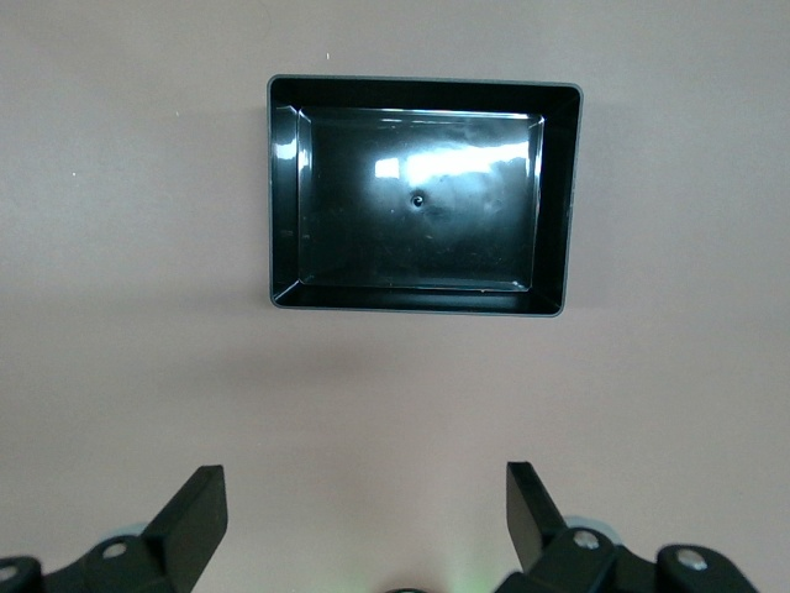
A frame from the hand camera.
Question: Where in the image do you see the black box, and how far from the camera (in centimeters)?
Answer: (420,84), 48.5 cm

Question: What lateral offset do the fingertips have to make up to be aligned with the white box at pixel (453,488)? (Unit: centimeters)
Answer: not in view

